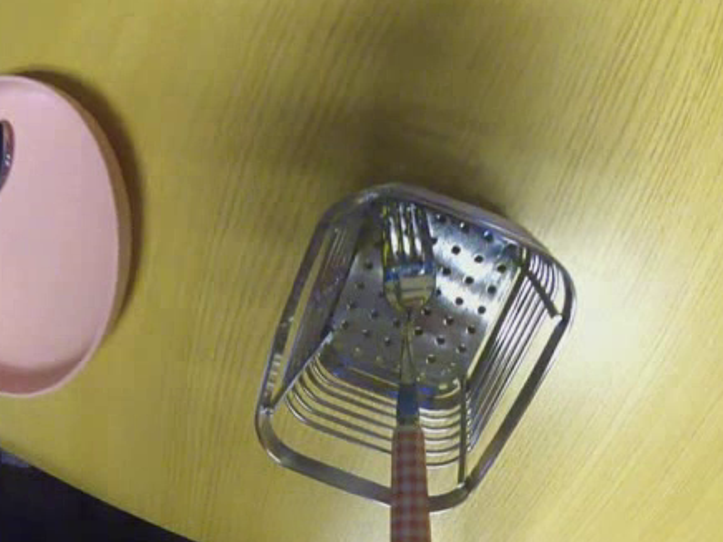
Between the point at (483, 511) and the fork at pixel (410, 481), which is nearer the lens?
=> The fork at pixel (410, 481)
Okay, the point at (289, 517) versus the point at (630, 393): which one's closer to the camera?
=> The point at (630, 393)
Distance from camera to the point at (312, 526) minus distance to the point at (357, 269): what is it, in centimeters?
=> Around 4.0 centimeters
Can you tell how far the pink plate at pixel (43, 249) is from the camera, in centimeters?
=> Around 28.5 centimeters
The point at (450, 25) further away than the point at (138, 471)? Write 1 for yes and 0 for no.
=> 0
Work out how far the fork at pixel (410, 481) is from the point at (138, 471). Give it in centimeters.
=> Around 23.8 centimeters
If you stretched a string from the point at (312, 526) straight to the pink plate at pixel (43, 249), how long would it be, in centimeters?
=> Around 24.8 centimeters
